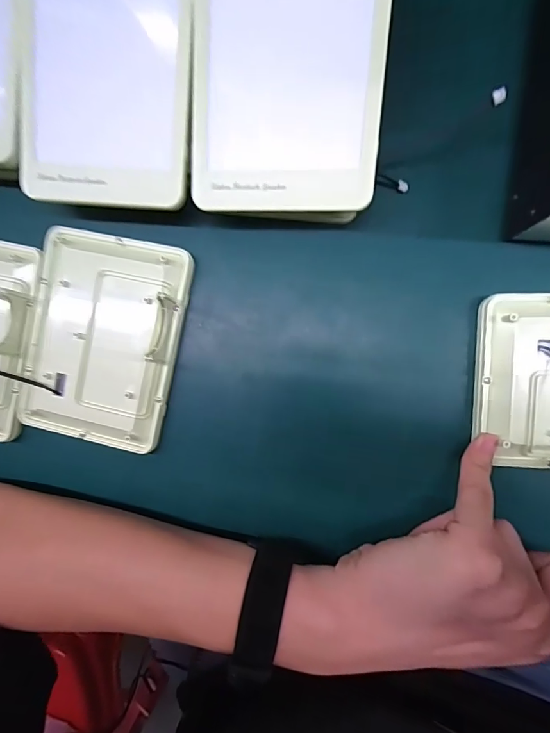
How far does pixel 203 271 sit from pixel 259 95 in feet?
0.331

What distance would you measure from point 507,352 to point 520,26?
0.598 ft

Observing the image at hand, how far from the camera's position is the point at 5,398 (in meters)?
0.269

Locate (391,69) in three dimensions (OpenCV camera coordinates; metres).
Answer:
(0.067, -0.175, 0.274)

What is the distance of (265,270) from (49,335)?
14.9cm

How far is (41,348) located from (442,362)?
0.847ft

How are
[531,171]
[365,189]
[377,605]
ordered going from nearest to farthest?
[377,605], [365,189], [531,171]

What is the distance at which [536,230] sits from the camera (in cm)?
24.2

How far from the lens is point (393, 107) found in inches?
10.76

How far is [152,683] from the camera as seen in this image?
0.695 m

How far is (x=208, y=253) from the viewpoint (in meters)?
0.279

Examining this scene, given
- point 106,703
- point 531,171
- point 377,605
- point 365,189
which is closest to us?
point 377,605

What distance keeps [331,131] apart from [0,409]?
0.266 m

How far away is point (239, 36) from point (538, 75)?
166 millimetres

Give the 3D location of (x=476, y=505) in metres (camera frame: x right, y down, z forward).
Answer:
(0.102, 0.072, 0.227)

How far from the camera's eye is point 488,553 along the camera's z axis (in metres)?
0.205

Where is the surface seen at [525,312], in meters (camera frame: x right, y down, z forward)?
(0.138, -0.029, 0.258)

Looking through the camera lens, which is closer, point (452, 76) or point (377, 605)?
point (377, 605)

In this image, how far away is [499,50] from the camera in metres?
0.270

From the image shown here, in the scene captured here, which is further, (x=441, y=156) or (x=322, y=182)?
(x=441, y=156)

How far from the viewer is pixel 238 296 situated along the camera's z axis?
27.6 centimetres

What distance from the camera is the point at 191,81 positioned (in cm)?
23.9

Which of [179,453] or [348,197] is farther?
[179,453]
